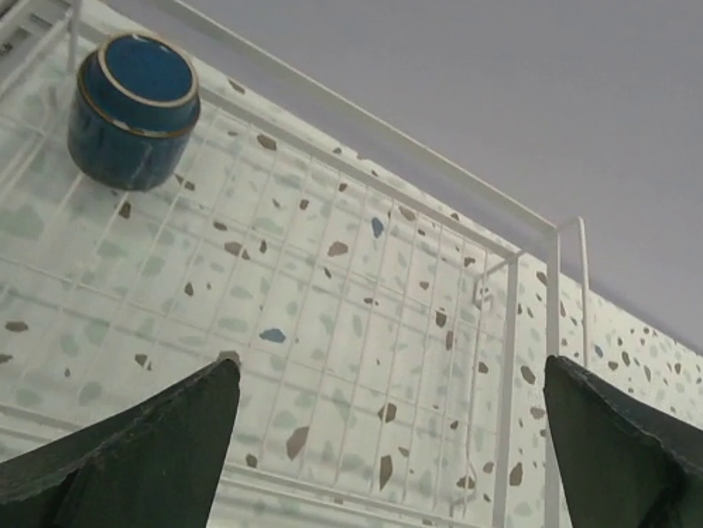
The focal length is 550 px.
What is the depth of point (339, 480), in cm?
39.6
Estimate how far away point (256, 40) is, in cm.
47.7
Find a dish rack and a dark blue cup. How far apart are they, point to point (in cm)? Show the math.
Dish rack: at (95, 305), depth ~ 34.9 cm
Dark blue cup: at (136, 105), depth ~ 28.8 cm
Offset across the image ~ 12.4 cm
Depth offset = 34.9 - 28.8 = 6.1 cm
Distance = sqrt(offset across the image**2 + depth offset**2) = sqrt(12.4**2 + 6.1**2) = 13.8 cm
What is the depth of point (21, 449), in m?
0.299
